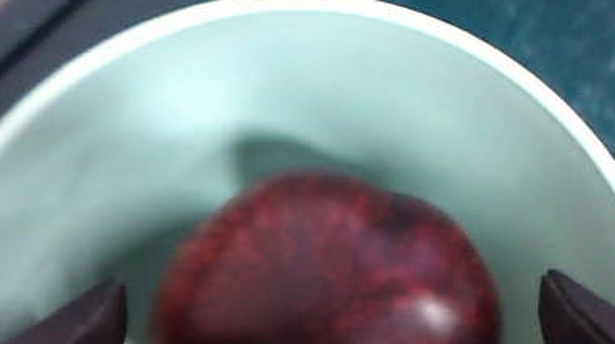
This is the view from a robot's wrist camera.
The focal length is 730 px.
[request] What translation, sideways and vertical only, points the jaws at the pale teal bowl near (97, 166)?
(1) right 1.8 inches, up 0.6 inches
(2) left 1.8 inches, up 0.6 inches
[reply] (2) left 1.8 inches, up 0.6 inches
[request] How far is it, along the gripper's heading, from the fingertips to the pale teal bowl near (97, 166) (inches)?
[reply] 0.8 inches
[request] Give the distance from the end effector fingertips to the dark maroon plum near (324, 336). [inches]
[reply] 0.6 inches
